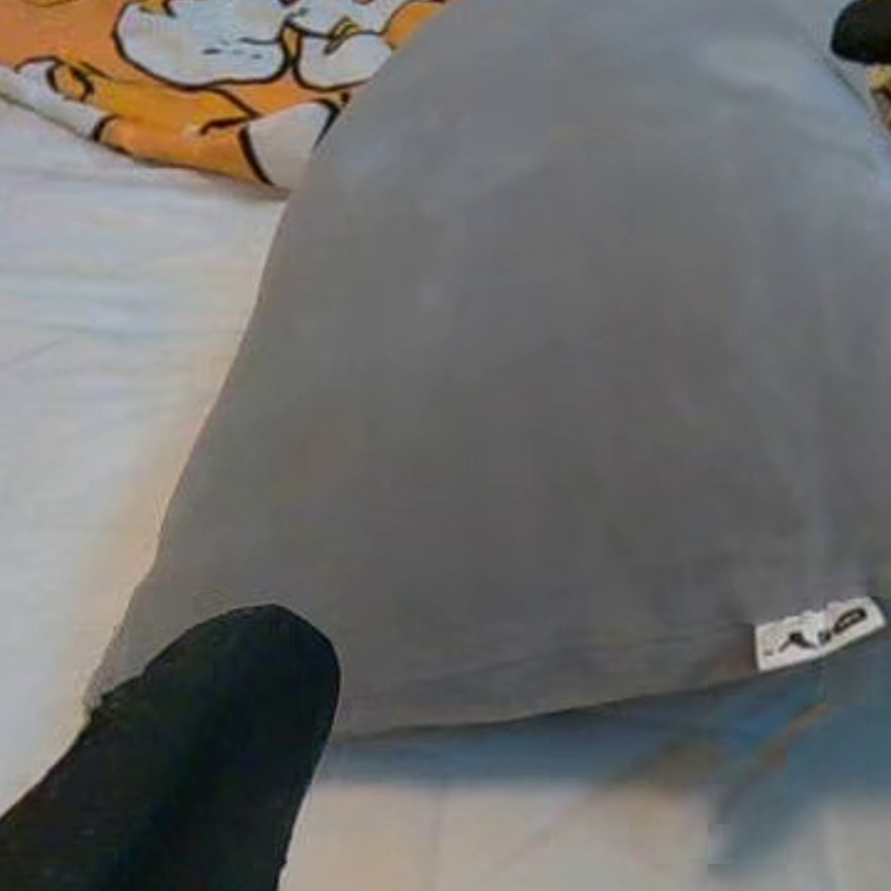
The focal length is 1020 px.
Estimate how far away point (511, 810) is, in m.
0.30
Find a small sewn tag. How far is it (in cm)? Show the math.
Pixel: (822, 629)
Endpoints: (756, 651), (882, 613)
Span in pixels = √((882 − 756)² + (651 − 613)²) = 132 px
Real span ≈ 3.0 cm
Depth = focal length × real span / span in pixels = 1020 × 3.0 / 132 = 23.2 cm
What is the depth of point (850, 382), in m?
0.23
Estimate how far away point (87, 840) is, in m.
0.06
